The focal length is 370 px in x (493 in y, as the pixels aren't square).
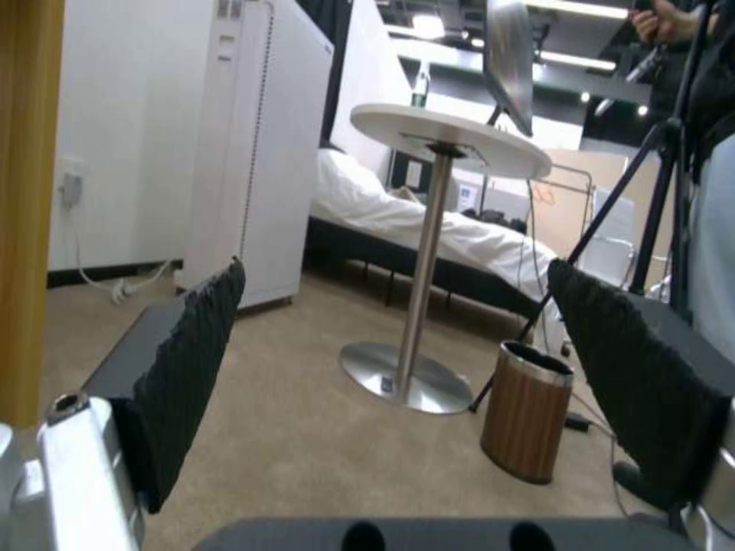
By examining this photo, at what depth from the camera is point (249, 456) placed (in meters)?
0.800

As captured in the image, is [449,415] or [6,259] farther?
[449,415]

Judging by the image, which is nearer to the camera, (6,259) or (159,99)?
(6,259)

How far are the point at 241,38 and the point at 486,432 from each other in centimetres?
129.4

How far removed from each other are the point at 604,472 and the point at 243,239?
1360 millimetres

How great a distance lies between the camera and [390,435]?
1013 millimetres

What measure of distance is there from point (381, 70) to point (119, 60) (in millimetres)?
3069

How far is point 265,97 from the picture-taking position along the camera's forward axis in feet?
4.426

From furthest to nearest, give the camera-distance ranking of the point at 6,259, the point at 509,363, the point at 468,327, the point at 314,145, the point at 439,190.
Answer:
the point at 468,327 > the point at 314,145 > the point at 439,190 > the point at 509,363 > the point at 6,259

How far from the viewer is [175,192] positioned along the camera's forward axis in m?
1.745

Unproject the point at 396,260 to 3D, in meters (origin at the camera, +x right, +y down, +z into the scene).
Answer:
(0.170, -0.057, 2.352)

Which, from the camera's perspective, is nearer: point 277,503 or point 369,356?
point 277,503

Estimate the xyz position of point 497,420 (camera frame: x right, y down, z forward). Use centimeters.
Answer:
(35.7, 31.1, 102.7)

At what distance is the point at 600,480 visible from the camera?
1094 millimetres

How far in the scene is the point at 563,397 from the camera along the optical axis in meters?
0.965

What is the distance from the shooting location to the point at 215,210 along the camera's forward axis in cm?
140.7

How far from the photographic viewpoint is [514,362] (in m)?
1.011

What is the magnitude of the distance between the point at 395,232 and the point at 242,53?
1.224m

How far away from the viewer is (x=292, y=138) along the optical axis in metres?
1.556

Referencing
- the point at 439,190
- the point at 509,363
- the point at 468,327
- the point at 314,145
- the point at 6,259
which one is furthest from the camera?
the point at 468,327

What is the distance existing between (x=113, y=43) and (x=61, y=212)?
1.648 ft

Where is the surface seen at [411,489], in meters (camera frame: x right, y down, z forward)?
(0.096, 0.370, 0.834)

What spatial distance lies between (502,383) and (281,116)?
1090mm
